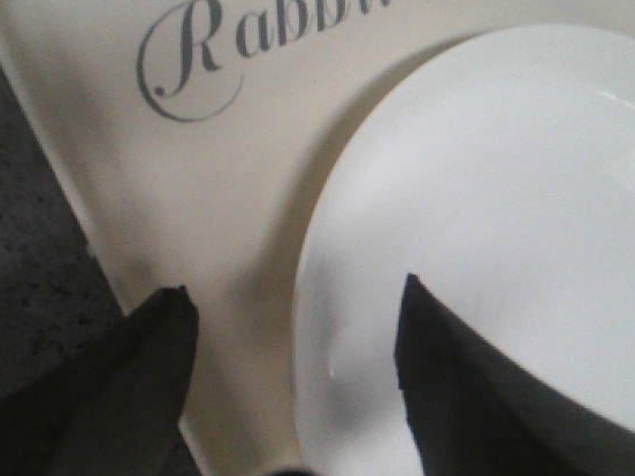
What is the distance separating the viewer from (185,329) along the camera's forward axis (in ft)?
0.38

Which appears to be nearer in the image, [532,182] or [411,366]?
[411,366]

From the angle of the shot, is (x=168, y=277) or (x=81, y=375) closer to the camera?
(x=81, y=375)

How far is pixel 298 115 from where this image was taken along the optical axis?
0.16 m

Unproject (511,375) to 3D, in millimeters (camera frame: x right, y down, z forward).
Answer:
(29, 21, 89)

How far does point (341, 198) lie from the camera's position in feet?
0.48

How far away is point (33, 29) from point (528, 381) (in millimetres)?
137

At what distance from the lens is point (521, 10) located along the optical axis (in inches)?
7.45

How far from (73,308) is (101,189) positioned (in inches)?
1.21

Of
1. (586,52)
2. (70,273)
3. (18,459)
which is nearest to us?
(18,459)

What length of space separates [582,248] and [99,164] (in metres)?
0.15

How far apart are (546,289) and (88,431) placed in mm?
145

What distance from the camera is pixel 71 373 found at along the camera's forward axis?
0.275 feet

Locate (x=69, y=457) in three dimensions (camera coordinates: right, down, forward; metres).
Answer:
(-0.031, 0.027, 0.072)

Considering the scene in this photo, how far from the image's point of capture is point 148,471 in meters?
0.10

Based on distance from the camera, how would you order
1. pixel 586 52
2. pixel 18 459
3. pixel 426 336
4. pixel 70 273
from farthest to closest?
pixel 586 52
pixel 70 273
pixel 426 336
pixel 18 459

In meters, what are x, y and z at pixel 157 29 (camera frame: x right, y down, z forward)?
(-0.044, -0.057, 0.151)

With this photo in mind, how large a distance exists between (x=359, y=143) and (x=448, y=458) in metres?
0.08

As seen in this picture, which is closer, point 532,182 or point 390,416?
point 390,416

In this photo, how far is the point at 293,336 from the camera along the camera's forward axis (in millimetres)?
135

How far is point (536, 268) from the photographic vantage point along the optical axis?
0.588 feet

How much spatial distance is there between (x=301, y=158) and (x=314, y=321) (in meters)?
0.05

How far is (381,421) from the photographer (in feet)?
0.52
